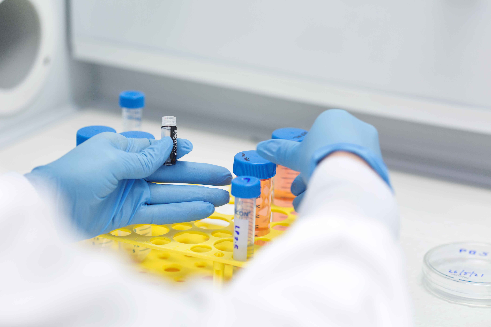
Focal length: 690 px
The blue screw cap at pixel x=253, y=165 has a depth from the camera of 560 millimetres.
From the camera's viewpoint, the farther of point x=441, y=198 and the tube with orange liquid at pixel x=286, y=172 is point x=441, y=198.
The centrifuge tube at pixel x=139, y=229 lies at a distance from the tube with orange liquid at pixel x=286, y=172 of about 143 millimetres.
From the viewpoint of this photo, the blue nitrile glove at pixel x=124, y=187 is 573 millimetres away.
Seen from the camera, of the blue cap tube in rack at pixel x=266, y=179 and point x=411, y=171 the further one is point x=411, y=171.
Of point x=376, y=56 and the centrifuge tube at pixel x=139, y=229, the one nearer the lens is the centrifuge tube at pixel x=139, y=229.
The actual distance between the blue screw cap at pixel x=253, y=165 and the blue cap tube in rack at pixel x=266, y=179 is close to 23 millimetres.
